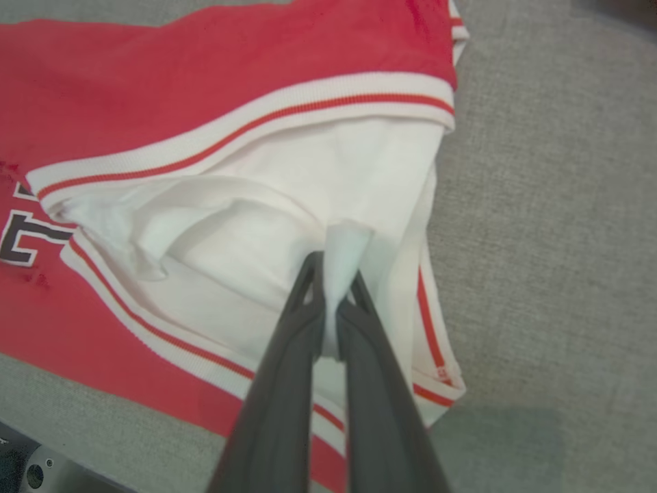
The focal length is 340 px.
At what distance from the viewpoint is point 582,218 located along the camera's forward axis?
0.416ft

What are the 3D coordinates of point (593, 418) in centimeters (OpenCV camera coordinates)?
(10.0, 6.5, 12.3)

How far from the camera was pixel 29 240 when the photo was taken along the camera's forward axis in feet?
0.48

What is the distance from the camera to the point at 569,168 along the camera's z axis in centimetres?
12.8

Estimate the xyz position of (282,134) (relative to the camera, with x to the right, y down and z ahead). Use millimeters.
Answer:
(-16, -40, 119)

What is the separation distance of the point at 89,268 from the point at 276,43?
114mm

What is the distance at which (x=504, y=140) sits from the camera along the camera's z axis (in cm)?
13.1

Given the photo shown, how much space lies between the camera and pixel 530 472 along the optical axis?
12.4 centimetres

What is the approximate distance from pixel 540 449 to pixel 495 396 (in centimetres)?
2.6

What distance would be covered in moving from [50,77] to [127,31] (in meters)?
0.04

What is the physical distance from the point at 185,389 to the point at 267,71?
0.410 feet

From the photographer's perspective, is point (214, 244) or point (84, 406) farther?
point (84, 406)

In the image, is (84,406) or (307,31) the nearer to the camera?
(307,31)

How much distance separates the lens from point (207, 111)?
0.399 feet

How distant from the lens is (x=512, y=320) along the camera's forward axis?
0.418 ft

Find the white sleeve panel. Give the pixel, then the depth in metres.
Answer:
(280, 225), 0.119 metres

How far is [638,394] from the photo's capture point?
0.12 m
